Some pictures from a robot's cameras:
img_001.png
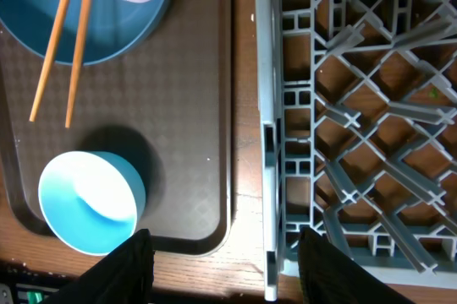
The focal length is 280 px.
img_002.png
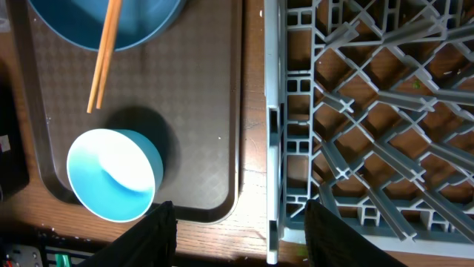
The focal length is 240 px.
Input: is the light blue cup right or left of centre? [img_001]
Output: left
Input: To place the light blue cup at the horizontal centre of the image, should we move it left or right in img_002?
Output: right
